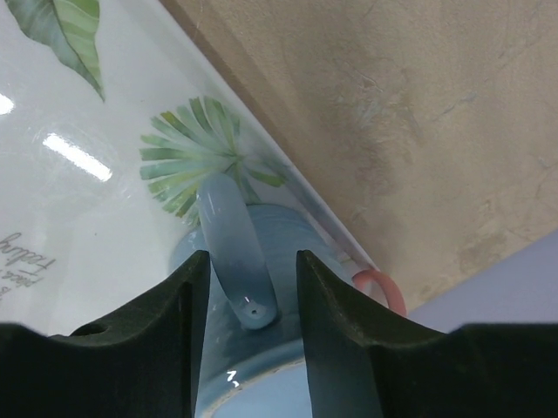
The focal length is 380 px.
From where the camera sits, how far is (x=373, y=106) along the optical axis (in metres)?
0.187

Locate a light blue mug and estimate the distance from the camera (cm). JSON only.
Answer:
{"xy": [264, 348], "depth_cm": 12.0}

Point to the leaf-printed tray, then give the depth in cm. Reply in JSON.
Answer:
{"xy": [11, 174], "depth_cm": 14.6}

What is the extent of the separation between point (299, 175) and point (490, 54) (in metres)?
0.109

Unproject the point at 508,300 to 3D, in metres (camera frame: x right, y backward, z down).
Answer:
(0.213, -0.360, 0.086)

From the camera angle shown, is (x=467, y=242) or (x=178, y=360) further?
(x=467, y=242)

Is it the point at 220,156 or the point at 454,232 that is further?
the point at 454,232

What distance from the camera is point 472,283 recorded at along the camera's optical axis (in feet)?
1.250

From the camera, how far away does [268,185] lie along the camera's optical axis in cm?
19.4

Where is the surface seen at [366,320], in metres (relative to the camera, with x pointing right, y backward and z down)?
(0.018, -0.078, 0.023)

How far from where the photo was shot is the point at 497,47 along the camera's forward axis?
0.187 m

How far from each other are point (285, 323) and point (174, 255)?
0.315 ft

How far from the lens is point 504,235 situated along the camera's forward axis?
1.032ft

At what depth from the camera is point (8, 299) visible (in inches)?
7.45

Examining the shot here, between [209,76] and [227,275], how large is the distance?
0.251 feet

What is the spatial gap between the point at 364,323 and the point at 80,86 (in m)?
0.125

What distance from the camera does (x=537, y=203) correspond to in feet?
0.972

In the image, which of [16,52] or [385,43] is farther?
[385,43]

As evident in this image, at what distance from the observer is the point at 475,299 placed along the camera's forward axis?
0.374 metres
